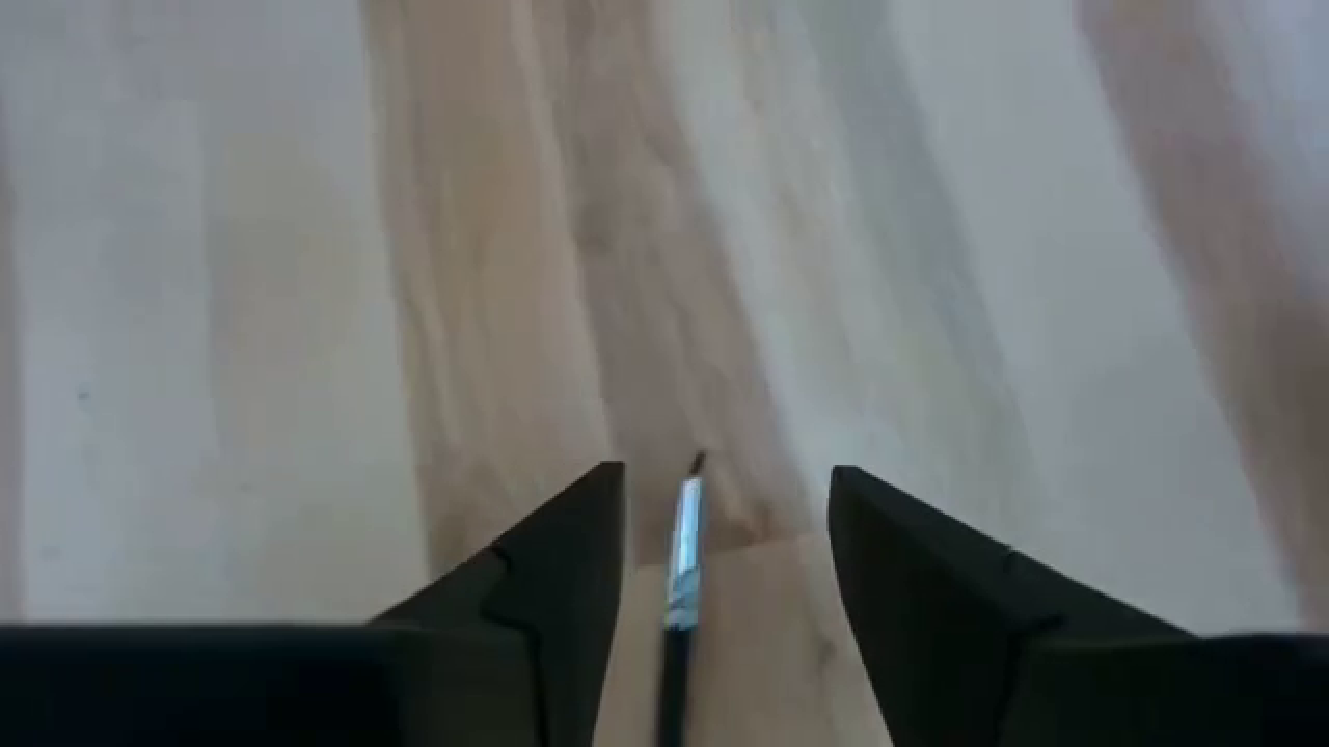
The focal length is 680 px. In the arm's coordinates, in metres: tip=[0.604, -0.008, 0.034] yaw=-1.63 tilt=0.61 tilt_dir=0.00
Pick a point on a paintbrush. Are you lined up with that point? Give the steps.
Paintbrush: pixel (680, 548)
Where the gripper would land if it went straight down: (722, 506)
Gap right in the image ≈ -0.010 m
Gap up in the image ≈ -0.009 m
Image right, in the arm's axes = (cos(yaw), sin(yaw)) = (cos(-1.63), sin(-1.63)) = (-0.059, -0.998)
Image up, in the arm's axes = (-sin(yaw), cos(yaw)) = (0.998, -0.059)
Move = gap right × image right + gap up × image up = -0.010 × (-0.059, -0.998) + (-0.009) × (0.998, -0.059) = (-0.008, 0.011) m
New position = tip + move = (0.604, -0.008) + (-0.008, 0.011) = (0.596, 0.003) m
Length of the move = √((-0.008)² + 0.011²) = 0.014 m
Lined up (within 0.02 m)? 0.014 < 0.02, so yes
